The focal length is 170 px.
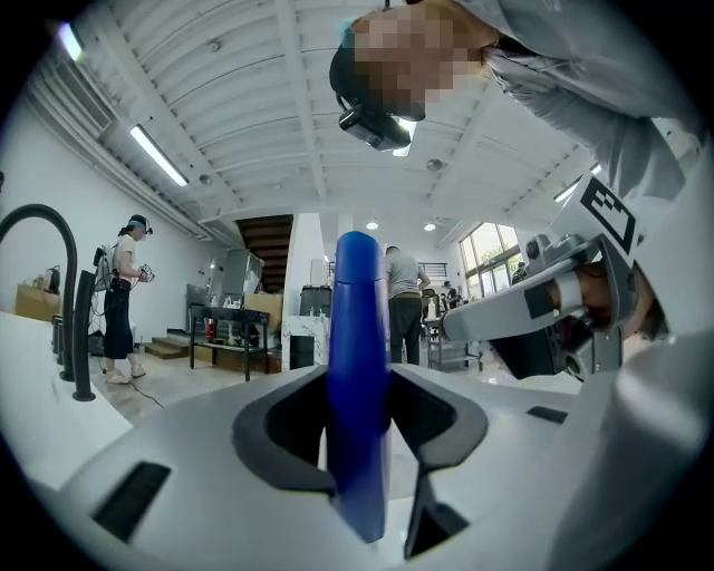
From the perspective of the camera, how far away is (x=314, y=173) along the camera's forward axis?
2.001 meters

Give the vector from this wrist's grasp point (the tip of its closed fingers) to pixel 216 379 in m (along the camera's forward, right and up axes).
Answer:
(1.276, -1.556, -1.009)

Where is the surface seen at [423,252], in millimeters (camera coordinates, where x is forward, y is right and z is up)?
(5829, 2397, 1134)

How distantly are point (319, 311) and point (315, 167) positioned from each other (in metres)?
1.918

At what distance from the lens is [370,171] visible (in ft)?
7.182

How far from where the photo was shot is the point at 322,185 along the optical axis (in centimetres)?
227.5

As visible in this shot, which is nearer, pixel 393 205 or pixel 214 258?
pixel 393 205

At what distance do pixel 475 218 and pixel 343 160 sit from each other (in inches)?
101.43

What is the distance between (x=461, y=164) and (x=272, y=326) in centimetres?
341.7

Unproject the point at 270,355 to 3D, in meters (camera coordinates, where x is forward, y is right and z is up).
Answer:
(2.040, -1.178, -0.974)

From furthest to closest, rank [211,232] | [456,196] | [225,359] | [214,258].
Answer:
1. [214,258]
2. [211,232]
3. [456,196]
4. [225,359]

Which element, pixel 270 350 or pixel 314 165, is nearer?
pixel 314 165

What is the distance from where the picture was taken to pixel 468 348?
2.203 metres

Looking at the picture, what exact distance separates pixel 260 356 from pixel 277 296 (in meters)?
0.887

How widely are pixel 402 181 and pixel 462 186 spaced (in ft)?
3.453

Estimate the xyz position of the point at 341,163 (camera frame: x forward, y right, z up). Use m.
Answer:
(2.044, -0.214, 1.677)

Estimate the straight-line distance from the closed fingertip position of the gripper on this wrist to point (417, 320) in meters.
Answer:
1.638

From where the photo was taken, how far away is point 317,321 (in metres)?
1.708

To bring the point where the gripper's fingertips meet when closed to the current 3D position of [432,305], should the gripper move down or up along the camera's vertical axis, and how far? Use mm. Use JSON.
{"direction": "down", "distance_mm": 255}

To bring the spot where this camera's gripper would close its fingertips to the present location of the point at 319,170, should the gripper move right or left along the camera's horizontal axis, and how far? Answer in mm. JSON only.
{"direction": "left", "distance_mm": 517}

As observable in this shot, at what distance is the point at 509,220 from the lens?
273.3 cm

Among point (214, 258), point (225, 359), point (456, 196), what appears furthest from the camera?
point (214, 258)

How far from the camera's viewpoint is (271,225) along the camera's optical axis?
10.084 ft

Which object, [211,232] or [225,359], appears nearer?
[225,359]

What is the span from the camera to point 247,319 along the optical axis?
5.454 ft

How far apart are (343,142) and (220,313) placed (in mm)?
2550

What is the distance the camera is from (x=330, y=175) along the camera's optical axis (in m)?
2.256
